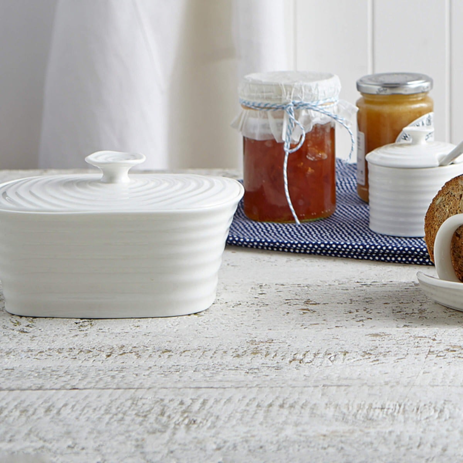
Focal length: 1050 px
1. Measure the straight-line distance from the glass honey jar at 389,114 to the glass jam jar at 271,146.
roughly 0.12 m
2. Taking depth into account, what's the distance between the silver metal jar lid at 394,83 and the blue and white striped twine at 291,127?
roughly 0.12 m
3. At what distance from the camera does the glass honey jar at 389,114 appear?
roughly 1.00 m
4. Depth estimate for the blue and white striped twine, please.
roughly 0.94 m
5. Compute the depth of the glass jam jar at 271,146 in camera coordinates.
roughly 0.96 m
